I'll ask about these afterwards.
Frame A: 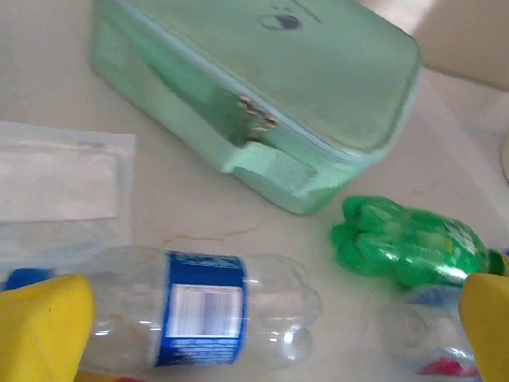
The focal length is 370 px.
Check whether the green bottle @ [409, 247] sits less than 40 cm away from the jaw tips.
Yes
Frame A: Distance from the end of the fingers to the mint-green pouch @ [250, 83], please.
16.9 cm
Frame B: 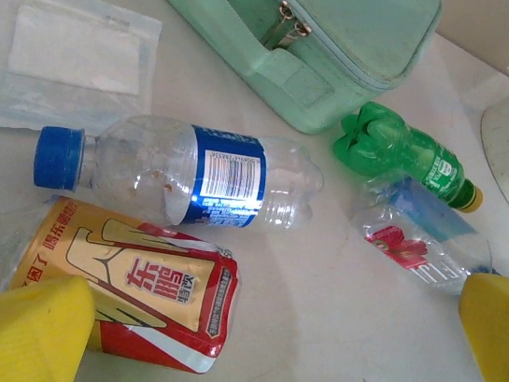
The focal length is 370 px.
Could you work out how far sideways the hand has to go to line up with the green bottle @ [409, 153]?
11.3 cm right
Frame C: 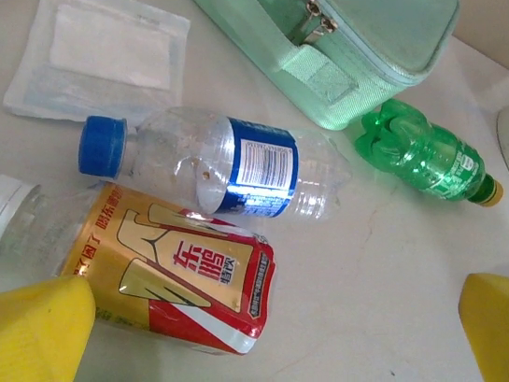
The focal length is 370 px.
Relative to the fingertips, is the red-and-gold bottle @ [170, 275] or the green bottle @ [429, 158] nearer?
The red-and-gold bottle
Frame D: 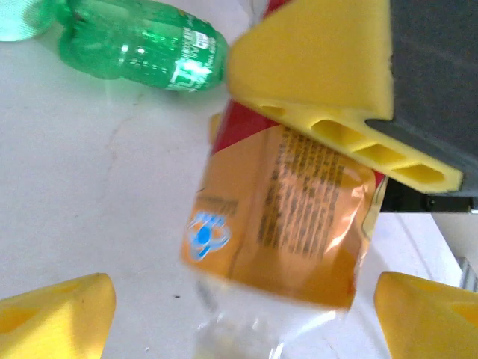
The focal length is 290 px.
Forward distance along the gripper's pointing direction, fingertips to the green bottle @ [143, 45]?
14.1 cm
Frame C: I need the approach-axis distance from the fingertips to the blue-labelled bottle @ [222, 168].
10.0 cm
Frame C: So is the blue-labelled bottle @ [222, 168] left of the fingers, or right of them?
Left
